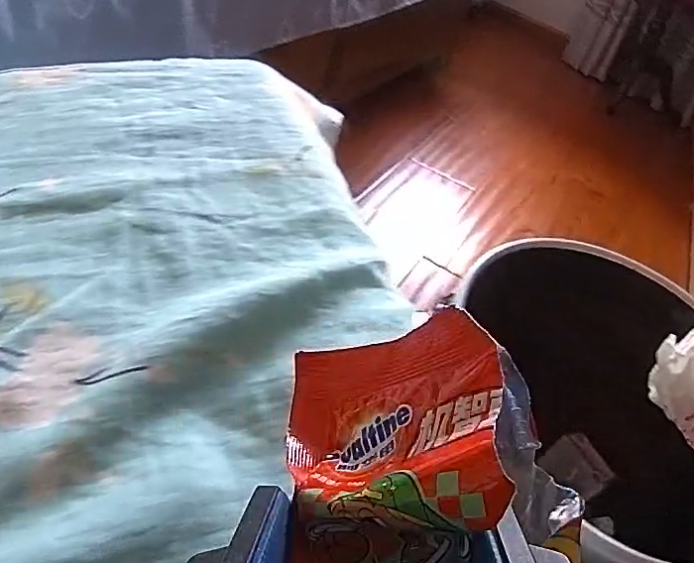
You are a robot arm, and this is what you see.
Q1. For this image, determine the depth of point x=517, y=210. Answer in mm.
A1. 1259

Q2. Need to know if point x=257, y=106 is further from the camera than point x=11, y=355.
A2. yep

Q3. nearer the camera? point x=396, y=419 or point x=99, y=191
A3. point x=396, y=419

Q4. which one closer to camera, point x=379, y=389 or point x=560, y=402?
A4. point x=379, y=389

